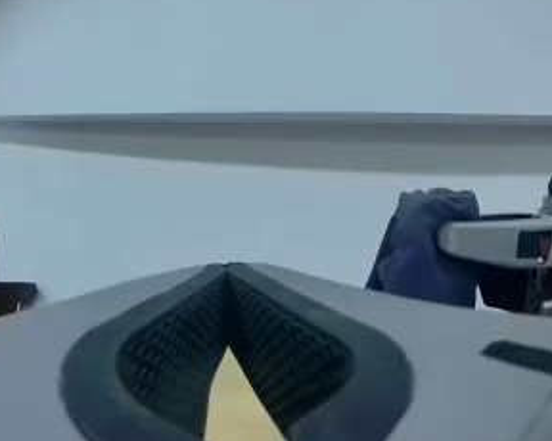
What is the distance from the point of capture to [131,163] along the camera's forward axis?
113.0cm

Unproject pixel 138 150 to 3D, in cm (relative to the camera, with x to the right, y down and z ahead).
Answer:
(-58.2, -27.7, 111.7)

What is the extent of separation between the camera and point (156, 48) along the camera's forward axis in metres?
0.905

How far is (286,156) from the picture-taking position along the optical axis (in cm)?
99.7

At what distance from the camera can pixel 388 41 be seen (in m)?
0.755

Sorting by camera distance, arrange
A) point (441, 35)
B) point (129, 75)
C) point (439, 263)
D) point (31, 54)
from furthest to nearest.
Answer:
point (31, 54) > point (129, 75) > point (441, 35) > point (439, 263)

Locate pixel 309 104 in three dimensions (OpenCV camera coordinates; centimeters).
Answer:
(10.8, -33.5, 81.2)

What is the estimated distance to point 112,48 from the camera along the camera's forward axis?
0.949 metres

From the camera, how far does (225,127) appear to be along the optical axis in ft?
3.381

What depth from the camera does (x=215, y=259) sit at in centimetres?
107.7

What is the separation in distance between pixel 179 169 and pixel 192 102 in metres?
0.301

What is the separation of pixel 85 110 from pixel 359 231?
3.845 feet

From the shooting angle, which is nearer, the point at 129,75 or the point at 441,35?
the point at 441,35

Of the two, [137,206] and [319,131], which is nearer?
[319,131]

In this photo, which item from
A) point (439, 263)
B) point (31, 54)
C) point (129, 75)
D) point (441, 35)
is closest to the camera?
point (439, 263)

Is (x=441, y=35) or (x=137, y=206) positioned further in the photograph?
(x=137, y=206)

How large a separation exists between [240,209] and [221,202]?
0.259 feet

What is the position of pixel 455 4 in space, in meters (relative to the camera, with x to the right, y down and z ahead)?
(0.616, -0.630, 0.703)

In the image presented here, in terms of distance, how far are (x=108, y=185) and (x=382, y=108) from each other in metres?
1.140

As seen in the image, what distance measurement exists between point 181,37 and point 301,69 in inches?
19.39

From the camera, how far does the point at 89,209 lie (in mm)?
1193

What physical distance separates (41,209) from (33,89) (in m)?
0.663

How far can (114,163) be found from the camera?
114.8cm
